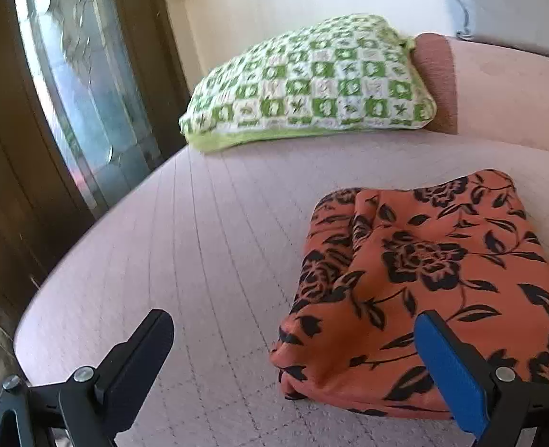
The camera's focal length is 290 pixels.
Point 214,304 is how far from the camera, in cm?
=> 28
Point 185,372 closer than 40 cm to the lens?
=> Yes
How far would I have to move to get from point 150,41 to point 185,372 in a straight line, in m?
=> 1.09
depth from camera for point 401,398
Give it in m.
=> 0.12
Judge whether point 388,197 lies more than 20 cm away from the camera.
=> Yes
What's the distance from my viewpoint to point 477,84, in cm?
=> 48
